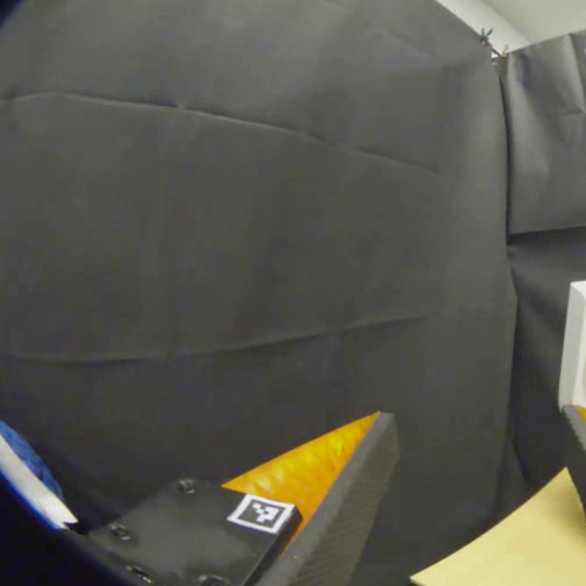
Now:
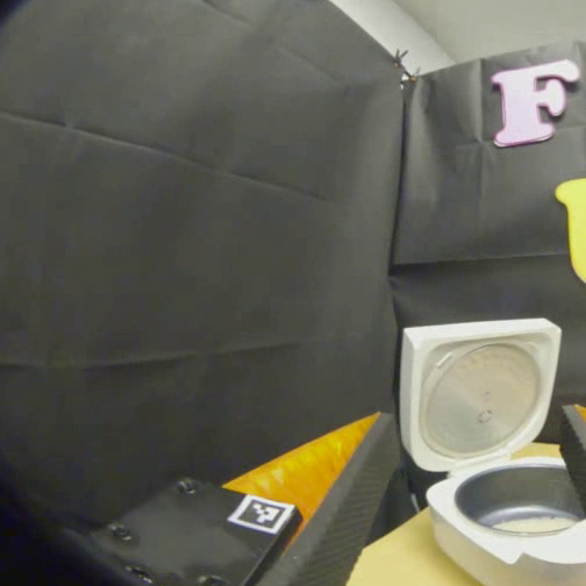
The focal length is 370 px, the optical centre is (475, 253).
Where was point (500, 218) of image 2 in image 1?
out of view
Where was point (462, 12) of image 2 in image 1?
out of view
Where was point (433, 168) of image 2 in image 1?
[540, 139]
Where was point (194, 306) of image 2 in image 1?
[327, 280]
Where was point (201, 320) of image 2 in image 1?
[334, 294]
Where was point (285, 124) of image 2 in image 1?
[397, 101]
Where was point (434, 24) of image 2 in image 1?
[506, 8]
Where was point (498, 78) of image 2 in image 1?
out of view
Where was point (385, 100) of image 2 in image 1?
[480, 77]
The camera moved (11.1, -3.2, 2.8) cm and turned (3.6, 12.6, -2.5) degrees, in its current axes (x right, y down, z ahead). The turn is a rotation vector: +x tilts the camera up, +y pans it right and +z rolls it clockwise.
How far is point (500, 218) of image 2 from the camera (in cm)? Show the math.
Match in image 1: out of view, so can't triangulate
Estimated depth ≈ 105.2 cm
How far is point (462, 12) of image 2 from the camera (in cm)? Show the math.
Match in image 1: out of view, so can't triangulate
Estimated depth ≈ 228.3 cm
